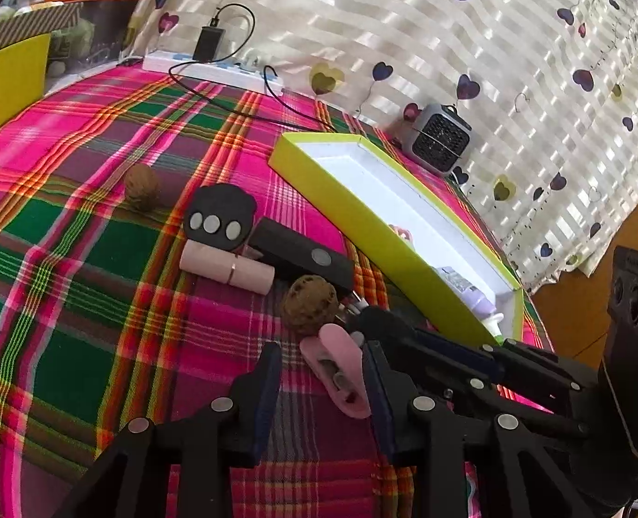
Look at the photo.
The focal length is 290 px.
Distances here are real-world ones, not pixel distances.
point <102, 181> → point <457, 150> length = 565 mm
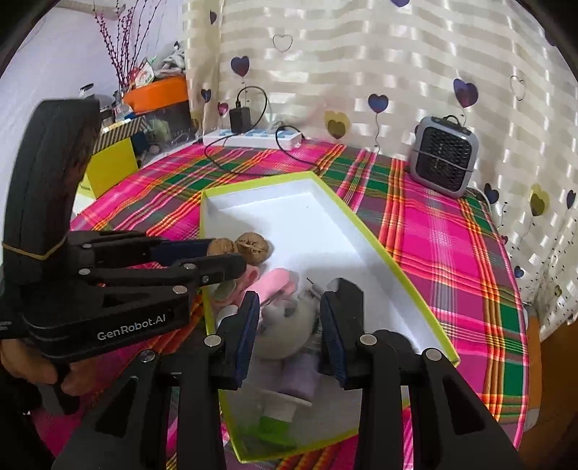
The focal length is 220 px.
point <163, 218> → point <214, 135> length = 343 mm
